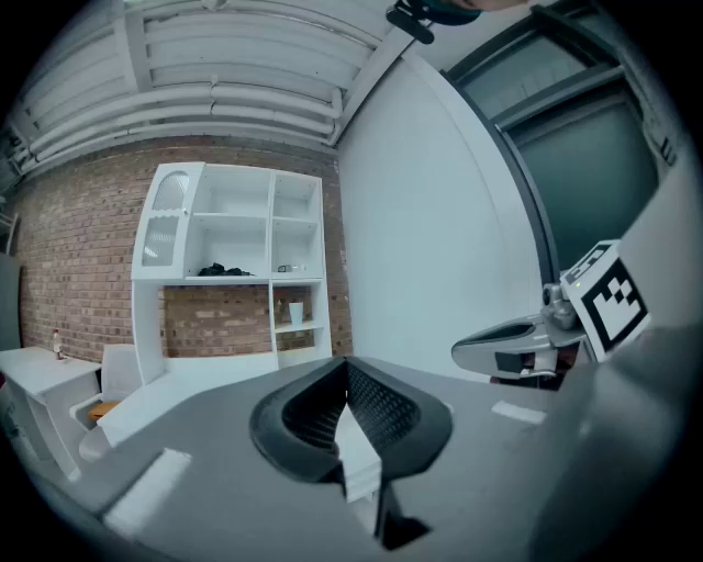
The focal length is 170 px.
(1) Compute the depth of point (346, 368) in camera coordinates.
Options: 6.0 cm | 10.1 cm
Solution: 10.1 cm
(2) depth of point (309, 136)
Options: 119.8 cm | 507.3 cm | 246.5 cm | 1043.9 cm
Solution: 119.8 cm
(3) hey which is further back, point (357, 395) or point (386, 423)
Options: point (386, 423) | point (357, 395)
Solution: point (357, 395)
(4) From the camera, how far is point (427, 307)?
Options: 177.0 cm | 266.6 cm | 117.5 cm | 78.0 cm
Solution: 78.0 cm
